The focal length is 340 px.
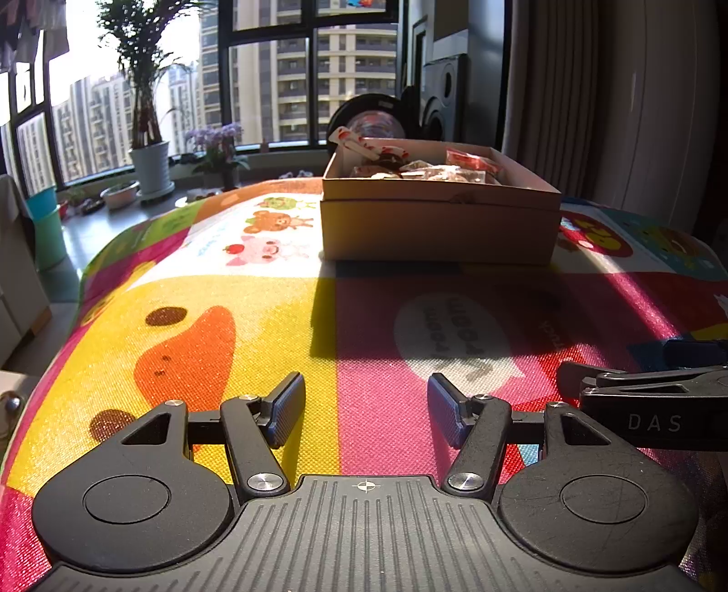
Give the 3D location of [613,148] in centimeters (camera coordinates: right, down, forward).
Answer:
(64.7, -40.0, 65.5)

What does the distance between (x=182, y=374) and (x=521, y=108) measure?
0.910 metres

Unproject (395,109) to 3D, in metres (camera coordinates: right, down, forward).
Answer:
(0.144, -0.977, 1.548)

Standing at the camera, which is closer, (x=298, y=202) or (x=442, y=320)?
(x=442, y=320)

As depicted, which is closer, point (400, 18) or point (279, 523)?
point (279, 523)

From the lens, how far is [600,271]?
10.72 inches

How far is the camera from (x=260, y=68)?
2.046 meters

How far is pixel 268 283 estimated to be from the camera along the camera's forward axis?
237 millimetres

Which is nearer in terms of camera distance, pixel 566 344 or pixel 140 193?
pixel 566 344

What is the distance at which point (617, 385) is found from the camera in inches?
4.30

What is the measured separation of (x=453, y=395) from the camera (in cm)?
11.4

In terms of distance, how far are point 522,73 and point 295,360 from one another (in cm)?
88.2

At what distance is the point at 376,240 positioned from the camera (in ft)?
0.854

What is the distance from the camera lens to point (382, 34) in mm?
1973

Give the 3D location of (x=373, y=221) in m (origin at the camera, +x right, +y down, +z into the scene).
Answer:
(0.004, -0.059, 0.251)

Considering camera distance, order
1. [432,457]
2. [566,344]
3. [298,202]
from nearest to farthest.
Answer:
[432,457] → [566,344] → [298,202]

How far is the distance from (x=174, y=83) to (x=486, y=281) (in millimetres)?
2864

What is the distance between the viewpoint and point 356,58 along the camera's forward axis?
2.074 m

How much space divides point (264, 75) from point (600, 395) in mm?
2776

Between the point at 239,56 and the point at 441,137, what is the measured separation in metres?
1.844

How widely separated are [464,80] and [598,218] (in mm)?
913

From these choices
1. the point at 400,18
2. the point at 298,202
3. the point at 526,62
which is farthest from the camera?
the point at 400,18

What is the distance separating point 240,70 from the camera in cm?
203.2
